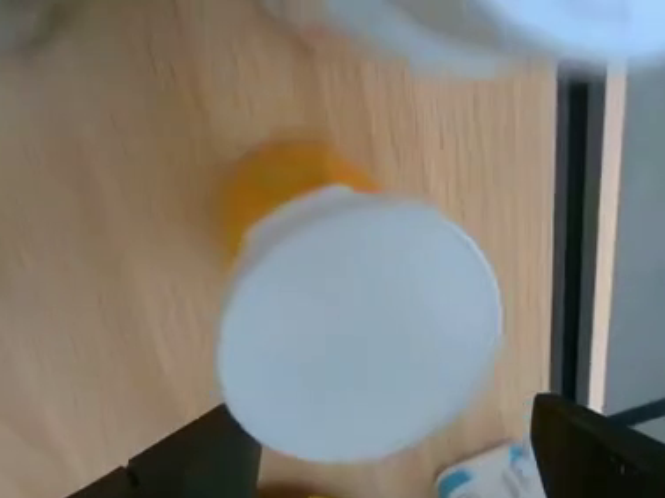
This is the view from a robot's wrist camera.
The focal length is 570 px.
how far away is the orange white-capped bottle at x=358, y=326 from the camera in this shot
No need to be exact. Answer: 3 in
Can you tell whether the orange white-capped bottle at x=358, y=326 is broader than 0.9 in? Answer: Yep
